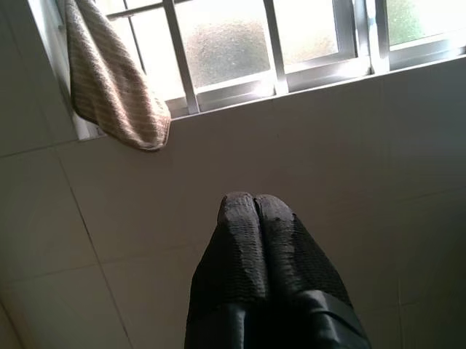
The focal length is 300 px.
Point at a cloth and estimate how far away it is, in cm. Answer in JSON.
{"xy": [112, 94], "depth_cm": 45.9}
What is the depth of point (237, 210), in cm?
7.6
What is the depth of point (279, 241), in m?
0.068
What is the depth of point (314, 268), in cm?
6.2
